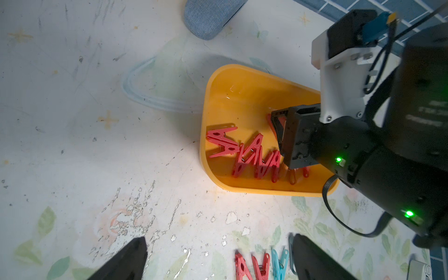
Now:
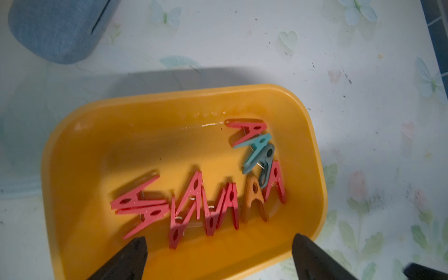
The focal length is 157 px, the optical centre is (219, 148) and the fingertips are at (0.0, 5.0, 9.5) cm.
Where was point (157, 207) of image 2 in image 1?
[233, 146]
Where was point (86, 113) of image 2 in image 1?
[230, 69]
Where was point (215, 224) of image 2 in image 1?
[263, 171]
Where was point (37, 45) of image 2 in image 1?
[197, 23]
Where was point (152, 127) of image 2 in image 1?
[239, 96]
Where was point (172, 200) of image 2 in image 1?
[242, 145]
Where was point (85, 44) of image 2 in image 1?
[217, 31]
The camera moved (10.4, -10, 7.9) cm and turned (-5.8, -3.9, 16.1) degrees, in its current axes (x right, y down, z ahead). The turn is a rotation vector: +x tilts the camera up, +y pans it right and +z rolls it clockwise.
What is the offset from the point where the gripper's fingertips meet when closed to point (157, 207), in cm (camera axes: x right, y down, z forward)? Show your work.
Same point in image 1: (233, 146)
Lens distortion: small
Without the rotation = (233, 146) rotated by (5.8, 3.9, -16.1) degrees = (241, 125)
Shift in x = 241 - 157 = 84 px
Pixels from centre = 241 - 219 = 22 px
Depth = (focal length × move right - pixels from centre × move ahead) / shift = (157 × 10.4 - 22 × 7.9) / 84 = (1632.8 - 173.8) / 84 = 1459 / 84 = 17.4 cm
Right of the camera ≈ -6.9 cm
Down from the camera ≈ 6.1 cm
Offset = (right, down, depth) - fingertips = (-6.9, 6.1, 17.4) - (0.0, 5.0, 9.5) = (-6.9, 1.1, 7.9) cm
Is that point where the fingertips would close? no
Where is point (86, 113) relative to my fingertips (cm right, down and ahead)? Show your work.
Same point in image 1: (230, 69)
Lens distortion: small
Without the rotation = (230, 69) rotated by (5.8, 3.9, -16.1) degrees = (216, 46)
Shift in x = 216 - 86 = 130 px
Pixels from centre = 216 - 219 = -3 px
Depth = (focal length × move right - pixels from centre × move ahead) / shift = (157 × 10.4 - (-3) × 7.9) / 130 = (1632.8 - (-23.7)) / 130 = 1656.5 / 130 = 12.7 cm
Right of the camera = (x - centre x) × depth / focal length = (86 - 219) × 12.7 / 157 = -10.8 cm
Down from the camera = (y - centre y) × depth / focal length = (113 - 148) × 12.7 / 157 = -2.8 cm
Offset = (right, down, depth) - fingertips = (-10.8, -2.8, 12.7) - (0.0, 5.0, 9.5) = (-10.8, -7.8, 3.2) cm
Is that point where the fingertips would close? no
